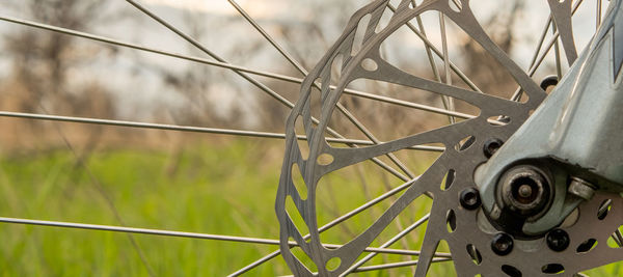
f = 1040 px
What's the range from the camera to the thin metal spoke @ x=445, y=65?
43.1 cm
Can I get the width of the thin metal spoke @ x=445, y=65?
0.2 cm
